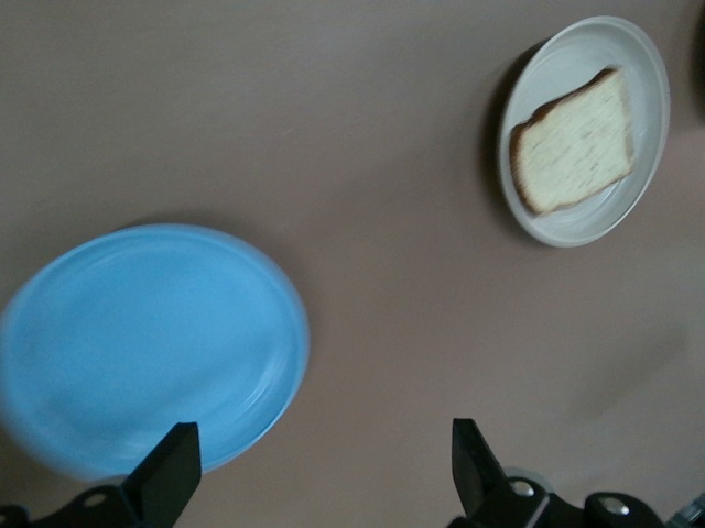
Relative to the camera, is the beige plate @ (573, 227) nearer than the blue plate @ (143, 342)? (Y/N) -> N.
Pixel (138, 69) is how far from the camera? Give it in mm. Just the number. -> 272
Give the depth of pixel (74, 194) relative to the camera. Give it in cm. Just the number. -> 27.8
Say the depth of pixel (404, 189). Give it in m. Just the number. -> 0.363
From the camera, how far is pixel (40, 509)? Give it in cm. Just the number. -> 32.6
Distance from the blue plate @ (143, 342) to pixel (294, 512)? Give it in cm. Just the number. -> 23.0
